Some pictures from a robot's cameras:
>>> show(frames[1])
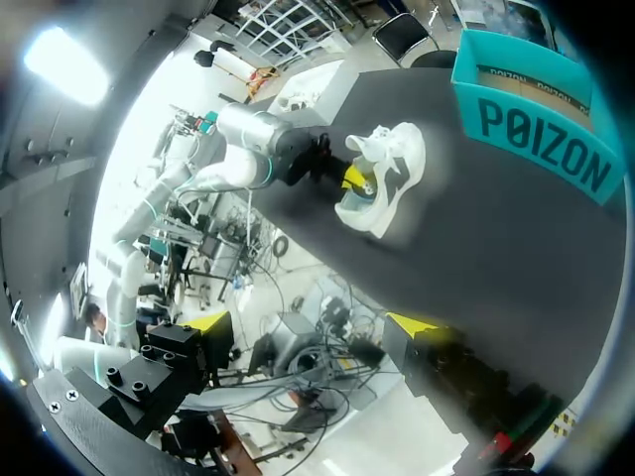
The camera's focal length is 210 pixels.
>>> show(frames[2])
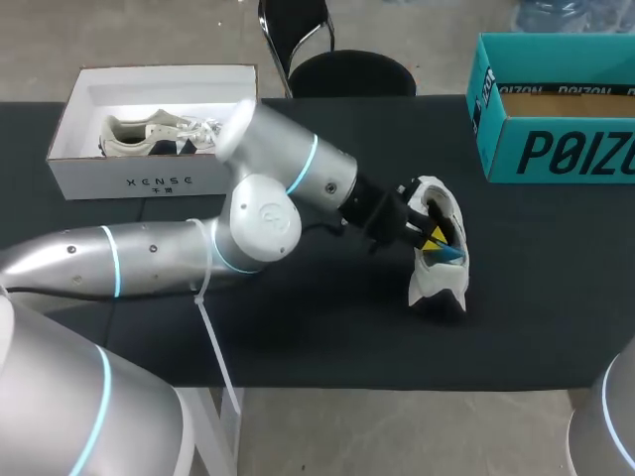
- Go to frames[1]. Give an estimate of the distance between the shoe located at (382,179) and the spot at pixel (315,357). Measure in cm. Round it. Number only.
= 112
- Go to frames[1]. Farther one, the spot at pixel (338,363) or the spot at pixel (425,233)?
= spot at pixel (338,363)
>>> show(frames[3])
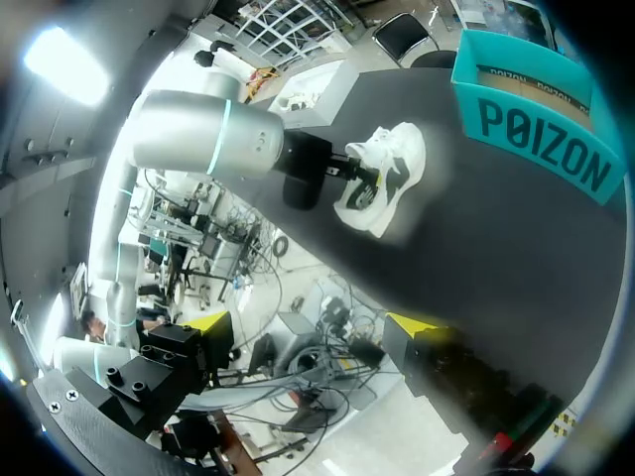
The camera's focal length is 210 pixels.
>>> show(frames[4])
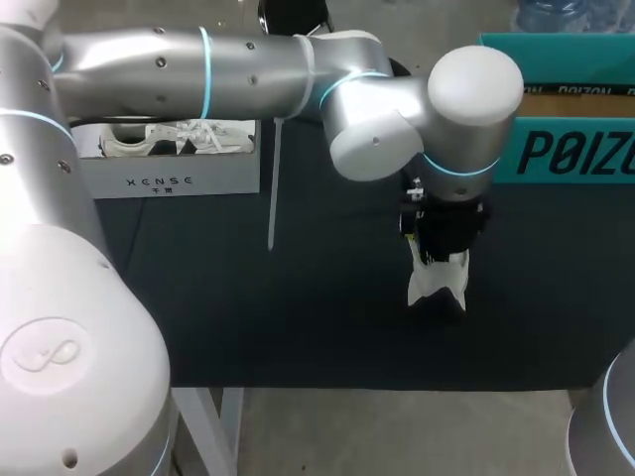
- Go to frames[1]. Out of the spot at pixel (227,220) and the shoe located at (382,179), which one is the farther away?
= spot at pixel (227,220)
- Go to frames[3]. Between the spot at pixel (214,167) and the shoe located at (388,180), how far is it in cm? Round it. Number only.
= 31
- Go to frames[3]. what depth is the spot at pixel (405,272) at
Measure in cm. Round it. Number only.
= 38
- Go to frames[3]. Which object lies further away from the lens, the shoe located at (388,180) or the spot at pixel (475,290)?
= shoe located at (388,180)
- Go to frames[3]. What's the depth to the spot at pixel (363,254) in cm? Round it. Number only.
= 46
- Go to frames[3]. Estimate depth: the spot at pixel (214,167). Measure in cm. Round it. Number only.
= 21
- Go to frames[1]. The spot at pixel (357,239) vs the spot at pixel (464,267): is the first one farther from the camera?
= Yes.
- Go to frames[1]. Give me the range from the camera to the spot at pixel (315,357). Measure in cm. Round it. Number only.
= 112
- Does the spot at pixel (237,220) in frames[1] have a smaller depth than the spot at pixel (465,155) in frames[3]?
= No.
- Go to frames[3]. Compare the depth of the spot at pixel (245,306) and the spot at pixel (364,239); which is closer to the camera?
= spot at pixel (364,239)
